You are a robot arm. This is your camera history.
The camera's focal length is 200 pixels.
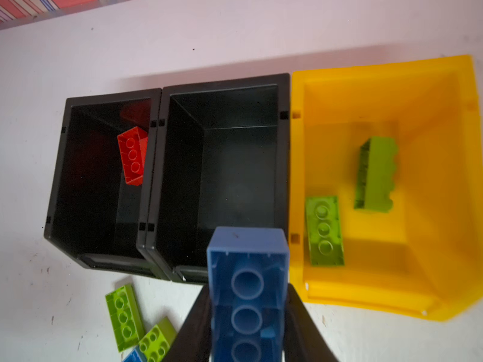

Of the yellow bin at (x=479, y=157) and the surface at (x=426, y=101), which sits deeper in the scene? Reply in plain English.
The surface at (x=426, y=101), I'd say.
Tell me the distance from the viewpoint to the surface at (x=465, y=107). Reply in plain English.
13.2 cm from the camera.
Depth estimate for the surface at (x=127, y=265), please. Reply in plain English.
Approximately 22.6 cm.
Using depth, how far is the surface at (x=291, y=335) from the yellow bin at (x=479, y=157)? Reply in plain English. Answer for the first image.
Just about 15.8 cm.
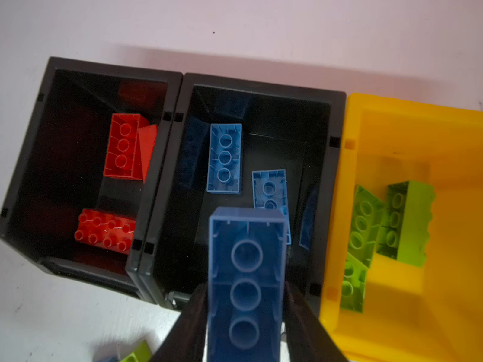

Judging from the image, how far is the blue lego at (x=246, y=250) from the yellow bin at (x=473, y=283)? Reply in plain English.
Roughly 17.6 cm.
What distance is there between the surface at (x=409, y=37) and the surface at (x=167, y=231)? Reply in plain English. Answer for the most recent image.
It comes to 30.6 cm.
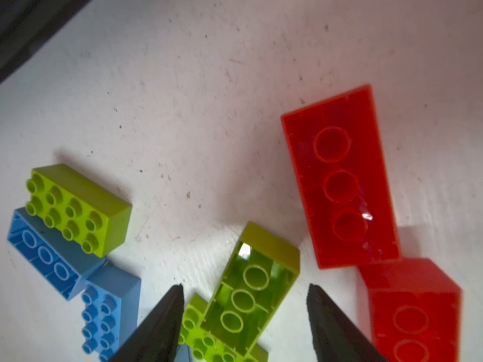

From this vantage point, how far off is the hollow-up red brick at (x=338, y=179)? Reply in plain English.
Roughly 8.0 cm from the viewpoint.
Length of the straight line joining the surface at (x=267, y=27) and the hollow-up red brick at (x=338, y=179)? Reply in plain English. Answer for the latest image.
Somewhere around 7.1 cm.
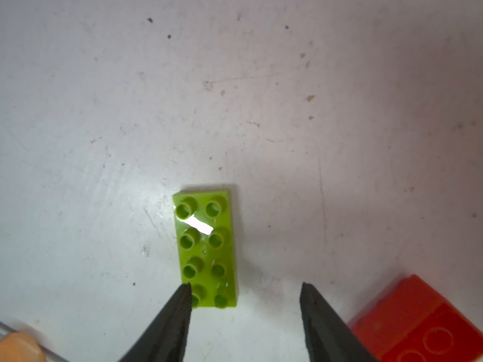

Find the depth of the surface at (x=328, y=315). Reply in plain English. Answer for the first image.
The camera is 20.4 cm from the surface at (x=328, y=315).
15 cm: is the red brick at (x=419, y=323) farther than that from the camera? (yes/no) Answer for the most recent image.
no
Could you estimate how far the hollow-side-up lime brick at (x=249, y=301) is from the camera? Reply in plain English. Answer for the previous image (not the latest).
It's roughly 10.7 cm from the lens.
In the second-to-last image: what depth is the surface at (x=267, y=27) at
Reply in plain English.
Depth: 9.3 cm.
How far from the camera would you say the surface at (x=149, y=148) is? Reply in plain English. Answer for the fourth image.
12.0 cm, roughly.
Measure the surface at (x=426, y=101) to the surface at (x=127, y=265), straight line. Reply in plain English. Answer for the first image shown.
They're about 32.0 cm apart.
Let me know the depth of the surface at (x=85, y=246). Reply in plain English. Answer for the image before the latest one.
Roughly 13.1 cm.
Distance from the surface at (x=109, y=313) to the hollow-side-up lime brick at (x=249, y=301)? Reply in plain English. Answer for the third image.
~10.0 cm
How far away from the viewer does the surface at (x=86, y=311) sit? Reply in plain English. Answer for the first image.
27.6 cm or so.
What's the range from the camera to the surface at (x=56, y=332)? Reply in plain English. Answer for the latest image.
I'd say 14.5 cm.
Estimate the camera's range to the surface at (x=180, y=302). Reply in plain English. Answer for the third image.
Somewhere near 8.8 cm.
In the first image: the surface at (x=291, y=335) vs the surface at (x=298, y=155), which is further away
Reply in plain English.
Looks like the surface at (x=298, y=155).
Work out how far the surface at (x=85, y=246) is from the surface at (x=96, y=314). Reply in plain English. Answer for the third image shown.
That's roughly 5.6 cm.
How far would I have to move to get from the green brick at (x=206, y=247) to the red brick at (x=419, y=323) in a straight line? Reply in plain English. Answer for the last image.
Roughly 10.6 cm in a straight line.
